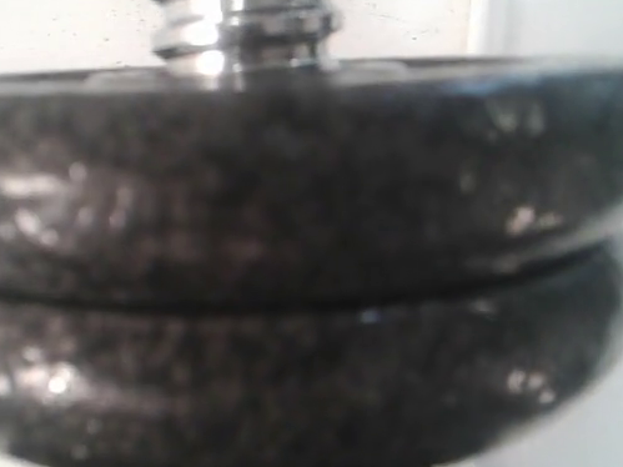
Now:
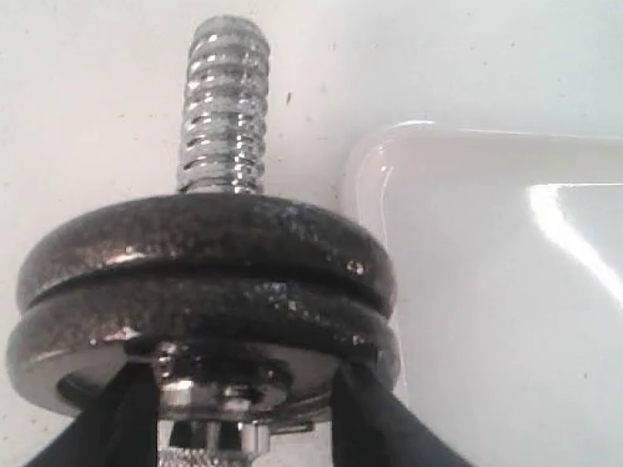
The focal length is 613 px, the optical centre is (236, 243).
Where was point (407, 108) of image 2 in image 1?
out of view
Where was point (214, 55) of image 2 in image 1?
out of view
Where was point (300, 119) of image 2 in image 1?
out of view
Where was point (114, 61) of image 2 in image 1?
out of view
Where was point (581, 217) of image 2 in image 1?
out of view
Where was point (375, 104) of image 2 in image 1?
out of view
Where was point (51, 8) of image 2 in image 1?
out of view
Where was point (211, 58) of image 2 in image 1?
out of view
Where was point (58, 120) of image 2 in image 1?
out of view
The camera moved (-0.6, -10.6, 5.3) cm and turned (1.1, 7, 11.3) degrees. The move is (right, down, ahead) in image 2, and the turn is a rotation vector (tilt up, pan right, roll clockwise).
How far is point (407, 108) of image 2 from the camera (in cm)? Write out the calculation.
Match in image 1: out of view, so can't triangulate
Estimated depth ~ 25.0 cm
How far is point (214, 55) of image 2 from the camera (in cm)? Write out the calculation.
Match in image 1: out of view, so can't triangulate
Estimated depth ~ 17.2 cm
